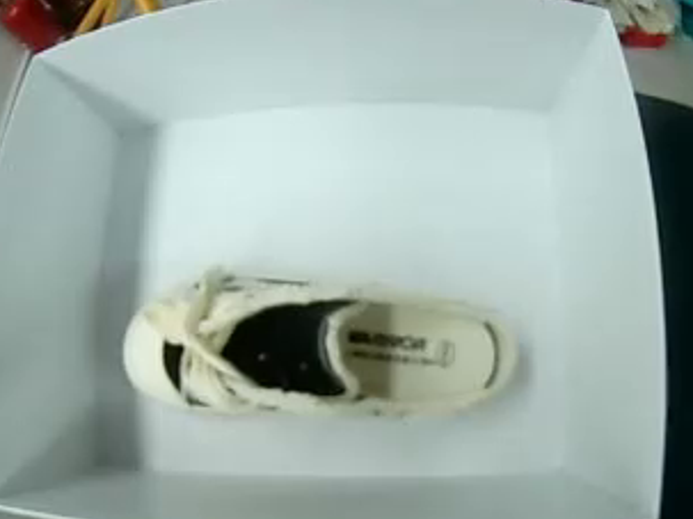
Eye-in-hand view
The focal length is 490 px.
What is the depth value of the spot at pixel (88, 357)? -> around 34.8 cm
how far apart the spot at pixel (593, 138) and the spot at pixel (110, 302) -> around 37.9 cm
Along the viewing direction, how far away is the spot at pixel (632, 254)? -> around 22.6 cm
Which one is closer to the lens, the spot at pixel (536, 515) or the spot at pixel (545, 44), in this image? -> the spot at pixel (536, 515)
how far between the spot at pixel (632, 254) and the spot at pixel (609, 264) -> around 3.0 cm
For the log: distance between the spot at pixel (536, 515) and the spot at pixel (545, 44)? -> around 29.4 cm
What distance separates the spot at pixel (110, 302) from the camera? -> around 36.9 cm
